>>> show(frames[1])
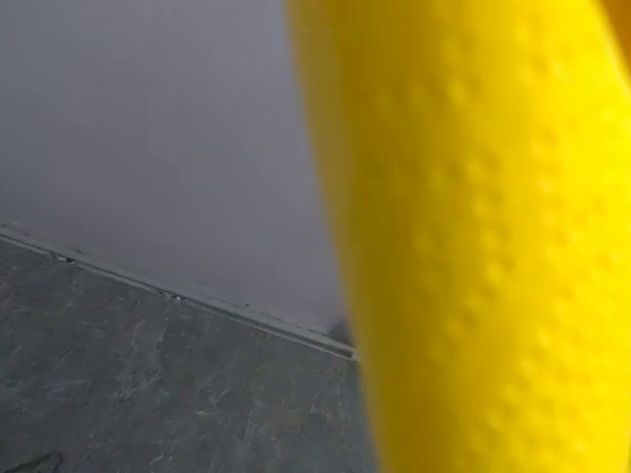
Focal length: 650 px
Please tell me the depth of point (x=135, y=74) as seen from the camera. 778mm
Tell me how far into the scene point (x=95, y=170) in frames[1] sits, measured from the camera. 840mm
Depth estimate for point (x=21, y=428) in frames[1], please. 641mm
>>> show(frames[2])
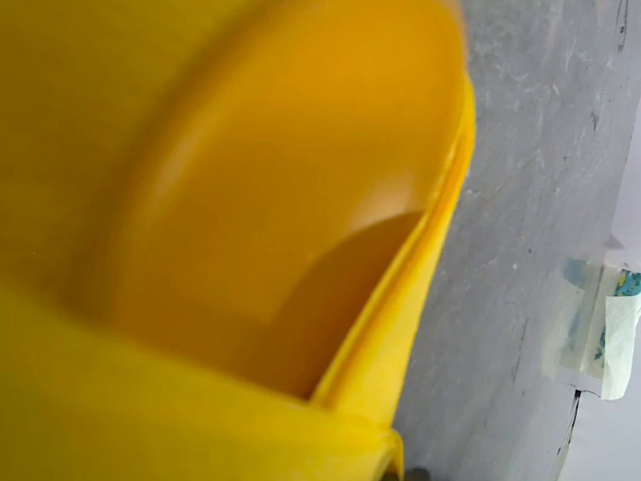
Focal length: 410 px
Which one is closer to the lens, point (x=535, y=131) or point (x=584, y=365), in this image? point (x=535, y=131)
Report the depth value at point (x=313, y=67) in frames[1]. 51mm
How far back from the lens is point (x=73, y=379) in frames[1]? 691mm
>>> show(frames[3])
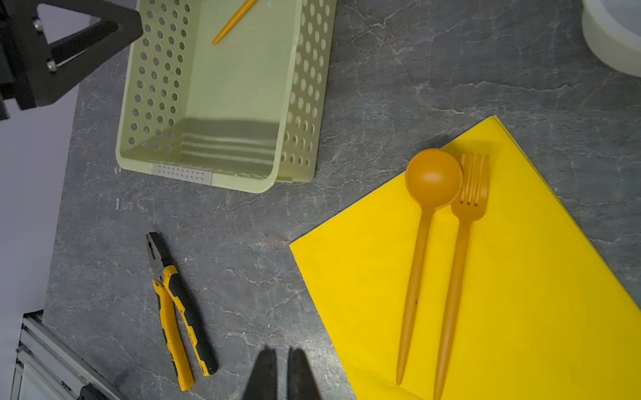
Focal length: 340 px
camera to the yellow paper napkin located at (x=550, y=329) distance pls 254mm
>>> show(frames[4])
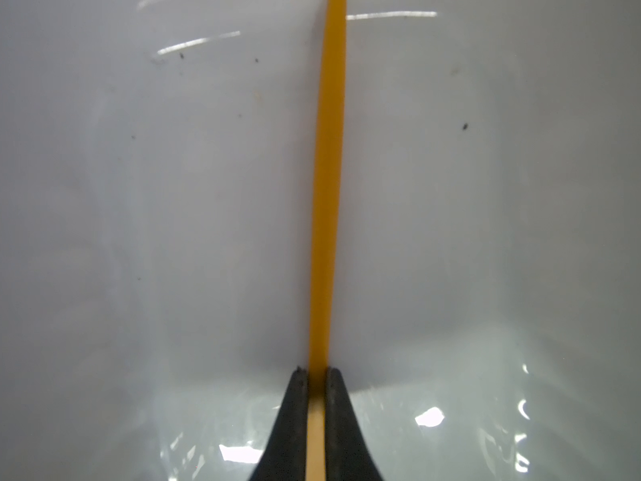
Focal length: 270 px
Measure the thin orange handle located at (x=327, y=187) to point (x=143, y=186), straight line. 58mm
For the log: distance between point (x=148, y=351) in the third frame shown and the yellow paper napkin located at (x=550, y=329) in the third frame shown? 424mm
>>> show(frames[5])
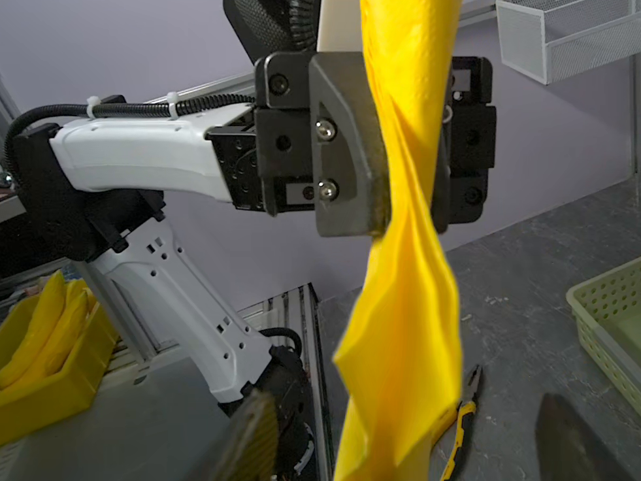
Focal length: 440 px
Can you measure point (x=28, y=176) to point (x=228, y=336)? 225mm
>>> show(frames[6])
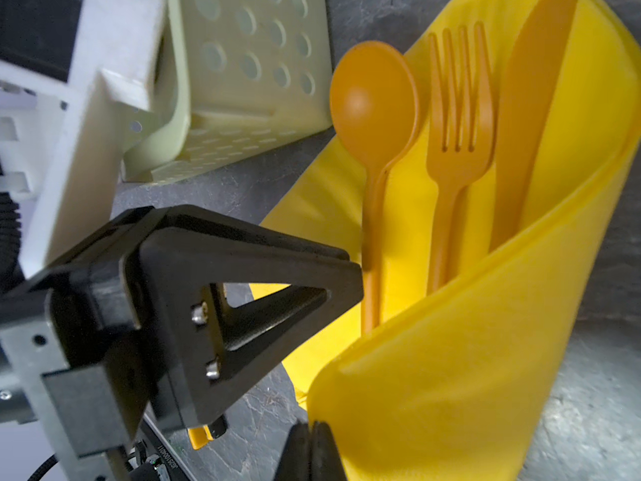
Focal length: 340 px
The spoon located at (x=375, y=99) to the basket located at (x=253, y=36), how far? 51mm
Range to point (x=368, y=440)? 91mm
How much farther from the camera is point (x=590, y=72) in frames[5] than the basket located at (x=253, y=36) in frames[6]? 592mm
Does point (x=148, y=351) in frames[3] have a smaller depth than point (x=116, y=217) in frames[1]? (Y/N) Y
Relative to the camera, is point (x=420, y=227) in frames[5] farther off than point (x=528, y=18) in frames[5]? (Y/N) N
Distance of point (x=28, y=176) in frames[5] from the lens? 407mm
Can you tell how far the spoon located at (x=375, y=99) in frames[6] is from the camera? 136mm
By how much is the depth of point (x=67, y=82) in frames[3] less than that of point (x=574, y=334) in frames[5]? 388mm
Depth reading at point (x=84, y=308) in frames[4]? 89mm
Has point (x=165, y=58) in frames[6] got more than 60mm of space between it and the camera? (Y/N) Y
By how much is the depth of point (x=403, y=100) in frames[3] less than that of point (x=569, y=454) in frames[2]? 276mm
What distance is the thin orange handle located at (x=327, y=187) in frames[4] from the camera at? 85mm
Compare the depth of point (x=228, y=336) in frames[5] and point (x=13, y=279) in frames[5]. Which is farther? point (x=13, y=279) in frames[5]
